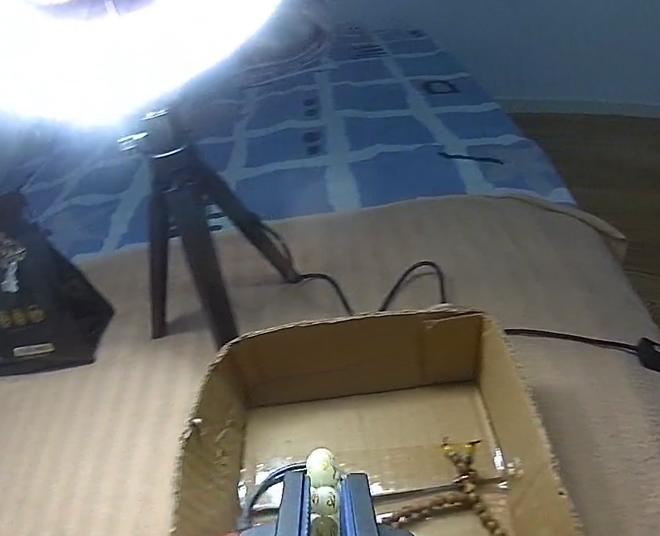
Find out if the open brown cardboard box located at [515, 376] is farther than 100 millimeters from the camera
yes
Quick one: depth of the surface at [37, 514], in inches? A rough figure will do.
11
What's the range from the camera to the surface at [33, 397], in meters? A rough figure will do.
0.37
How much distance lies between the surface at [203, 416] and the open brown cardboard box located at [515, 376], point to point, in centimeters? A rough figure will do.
17
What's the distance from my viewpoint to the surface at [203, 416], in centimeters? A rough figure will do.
26
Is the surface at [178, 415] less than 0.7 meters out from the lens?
yes
